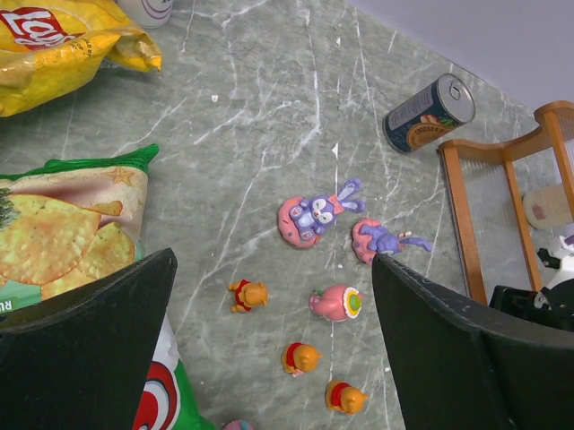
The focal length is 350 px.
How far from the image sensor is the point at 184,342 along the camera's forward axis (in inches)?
13.31

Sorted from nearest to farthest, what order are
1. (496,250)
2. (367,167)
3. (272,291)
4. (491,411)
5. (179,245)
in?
(491,411) < (179,245) < (272,291) < (367,167) < (496,250)

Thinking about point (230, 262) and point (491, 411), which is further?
point (230, 262)

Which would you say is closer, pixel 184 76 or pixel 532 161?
pixel 184 76

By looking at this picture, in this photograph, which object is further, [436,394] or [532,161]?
[532,161]

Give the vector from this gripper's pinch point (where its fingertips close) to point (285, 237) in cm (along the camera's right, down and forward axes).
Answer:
(0.6, 0.6, 25.9)

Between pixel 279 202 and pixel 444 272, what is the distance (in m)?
0.289

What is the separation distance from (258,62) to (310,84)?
0.081 metres

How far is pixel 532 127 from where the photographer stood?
0.787 m

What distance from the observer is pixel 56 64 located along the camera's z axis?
273 millimetres

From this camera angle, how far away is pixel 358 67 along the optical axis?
557 millimetres

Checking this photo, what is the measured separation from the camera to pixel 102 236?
0.245 meters

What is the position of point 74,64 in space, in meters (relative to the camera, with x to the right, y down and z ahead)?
(-0.171, -0.125, 0.282)

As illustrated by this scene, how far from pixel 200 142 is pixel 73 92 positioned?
132 millimetres

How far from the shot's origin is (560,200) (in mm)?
615

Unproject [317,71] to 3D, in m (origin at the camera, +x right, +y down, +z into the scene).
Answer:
(0.047, -0.215, 0.514)

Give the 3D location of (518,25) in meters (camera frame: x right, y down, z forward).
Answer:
(0.415, -0.342, 0.618)

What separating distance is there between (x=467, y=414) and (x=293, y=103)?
1.474ft

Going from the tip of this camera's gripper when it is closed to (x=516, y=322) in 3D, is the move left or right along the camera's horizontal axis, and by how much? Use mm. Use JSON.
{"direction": "right", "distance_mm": 58}

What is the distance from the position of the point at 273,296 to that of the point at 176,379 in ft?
0.498

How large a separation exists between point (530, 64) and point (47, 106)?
32.77 inches

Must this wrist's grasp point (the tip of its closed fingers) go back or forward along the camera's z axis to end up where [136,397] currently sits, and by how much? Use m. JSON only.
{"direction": "back", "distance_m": 0.035}

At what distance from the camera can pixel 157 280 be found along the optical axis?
0.430 feet

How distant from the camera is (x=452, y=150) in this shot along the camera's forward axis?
575 mm

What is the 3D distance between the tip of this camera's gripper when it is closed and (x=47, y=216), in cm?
18.0

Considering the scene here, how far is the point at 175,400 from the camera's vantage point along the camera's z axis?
0.833 ft

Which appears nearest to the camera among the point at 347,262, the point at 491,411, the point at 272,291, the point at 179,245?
the point at 491,411
